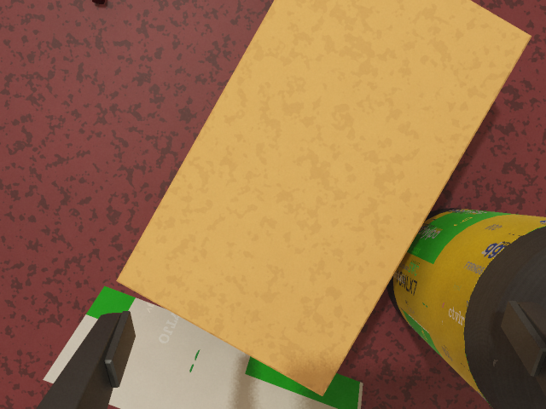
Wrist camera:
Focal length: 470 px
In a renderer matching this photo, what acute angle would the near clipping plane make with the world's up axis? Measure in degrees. 88°
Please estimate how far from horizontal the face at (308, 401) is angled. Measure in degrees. 50°
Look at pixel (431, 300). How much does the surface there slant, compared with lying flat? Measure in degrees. 90°
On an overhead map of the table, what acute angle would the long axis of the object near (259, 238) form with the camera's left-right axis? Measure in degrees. 60°
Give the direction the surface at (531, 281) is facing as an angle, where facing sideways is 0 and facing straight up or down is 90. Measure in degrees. 32°
